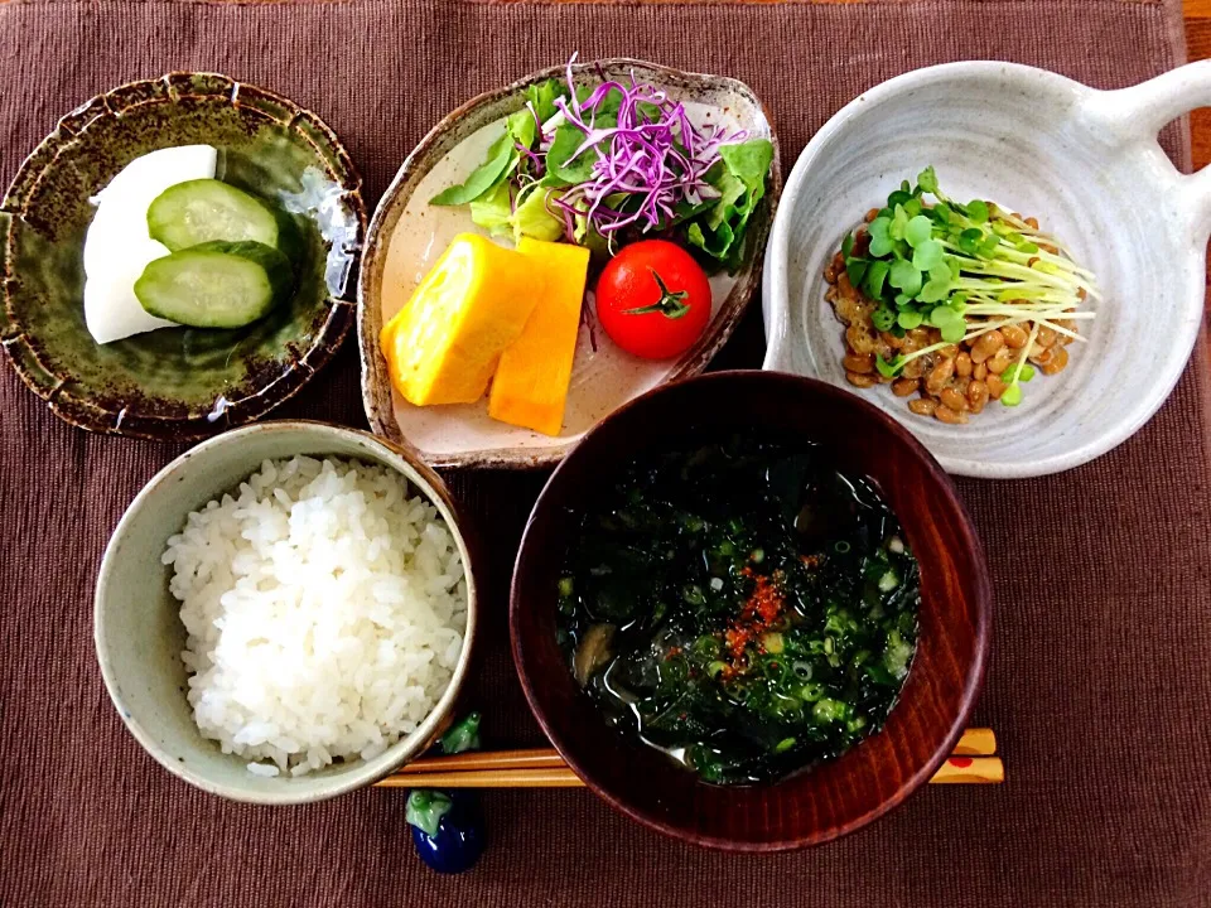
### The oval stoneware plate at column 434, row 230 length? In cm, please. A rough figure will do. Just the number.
16

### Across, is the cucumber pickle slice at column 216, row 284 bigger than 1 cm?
yes

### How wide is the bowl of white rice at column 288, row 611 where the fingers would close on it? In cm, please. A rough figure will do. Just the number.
11

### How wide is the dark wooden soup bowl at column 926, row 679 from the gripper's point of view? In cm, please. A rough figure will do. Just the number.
13

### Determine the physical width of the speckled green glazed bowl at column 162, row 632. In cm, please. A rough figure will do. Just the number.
11

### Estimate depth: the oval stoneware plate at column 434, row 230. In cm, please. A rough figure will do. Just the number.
42

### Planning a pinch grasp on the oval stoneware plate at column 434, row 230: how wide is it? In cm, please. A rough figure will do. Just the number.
11

